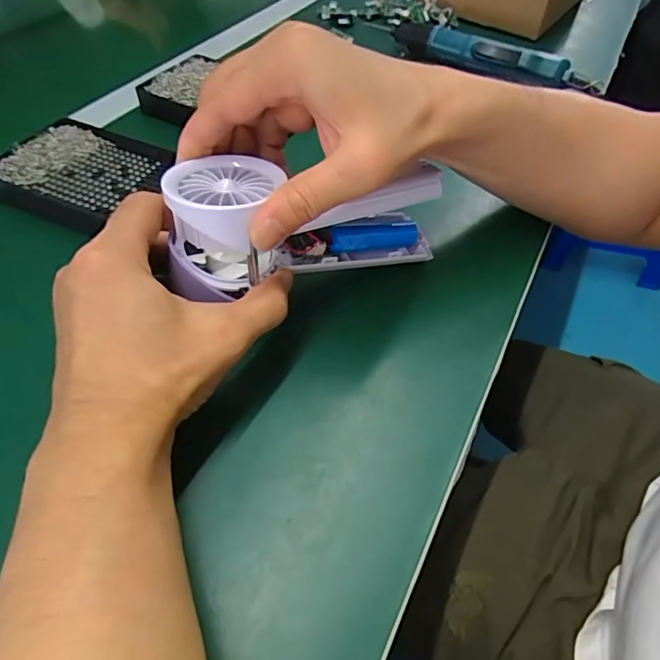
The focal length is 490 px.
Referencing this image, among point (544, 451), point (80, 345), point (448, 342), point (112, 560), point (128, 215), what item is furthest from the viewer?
point (544, 451)

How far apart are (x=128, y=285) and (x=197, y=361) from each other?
0.045 meters

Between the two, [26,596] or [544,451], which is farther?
[544,451]

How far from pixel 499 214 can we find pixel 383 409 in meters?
0.216

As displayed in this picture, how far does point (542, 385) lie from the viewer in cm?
60.2

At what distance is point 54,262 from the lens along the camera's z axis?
33.1cm

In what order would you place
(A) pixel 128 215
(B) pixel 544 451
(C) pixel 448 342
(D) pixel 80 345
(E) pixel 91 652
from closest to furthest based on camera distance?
(E) pixel 91 652
(D) pixel 80 345
(A) pixel 128 215
(C) pixel 448 342
(B) pixel 544 451

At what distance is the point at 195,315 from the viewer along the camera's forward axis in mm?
226

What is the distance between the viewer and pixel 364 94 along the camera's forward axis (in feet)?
0.737

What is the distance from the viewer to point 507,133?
271mm

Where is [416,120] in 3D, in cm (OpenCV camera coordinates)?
(4.4, -10.5, 24.0)

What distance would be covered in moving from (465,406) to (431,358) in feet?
0.131

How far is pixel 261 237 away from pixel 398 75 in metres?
0.112

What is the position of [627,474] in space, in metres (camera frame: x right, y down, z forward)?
(0.262, 0.127, 0.419)

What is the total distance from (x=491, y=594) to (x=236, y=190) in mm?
323

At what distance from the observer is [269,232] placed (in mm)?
233

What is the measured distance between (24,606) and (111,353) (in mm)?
93

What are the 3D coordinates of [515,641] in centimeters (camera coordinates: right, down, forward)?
(12.6, 21.1, 32.9)

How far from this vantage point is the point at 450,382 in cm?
28.9

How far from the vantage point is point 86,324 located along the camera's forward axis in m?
0.212

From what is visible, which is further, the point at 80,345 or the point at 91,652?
the point at 80,345

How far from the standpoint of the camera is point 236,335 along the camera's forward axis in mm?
231
